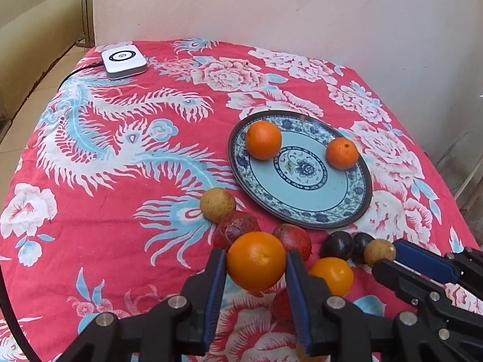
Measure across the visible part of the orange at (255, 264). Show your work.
True span ≈ 3.0 cm
Edge pixels: (255, 231), (255, 290)
Apparent span = 290 - 231 = 59 px
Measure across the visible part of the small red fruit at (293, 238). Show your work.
True span ≈ 2.9 cm
Edge pixels: (275, 228), (311, 249)
Apparent span = √((311 - 275)² + (249 - 228)²) = 42 px
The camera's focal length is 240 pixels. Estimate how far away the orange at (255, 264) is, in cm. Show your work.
Distance = focal length × true span / apparent span = 240 × 3.0 / 59 = 12.2 cm
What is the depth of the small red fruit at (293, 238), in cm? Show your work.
Distance = focal length × true span / apparent span = 240 × 2.9 / 42 = 16.6 cm
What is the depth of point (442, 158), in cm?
90.0
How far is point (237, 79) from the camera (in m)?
0.319
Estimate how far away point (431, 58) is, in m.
0.460
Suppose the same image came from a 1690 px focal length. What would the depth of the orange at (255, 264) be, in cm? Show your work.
Distance = focal length × true span / apparent span = 1690 × 3.0 / 59 = 85.9 cm
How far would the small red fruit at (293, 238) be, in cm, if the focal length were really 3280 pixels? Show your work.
Distance = focal length × true span / apparent span = 3280 × 2.9 / 42 = 226.5 cm
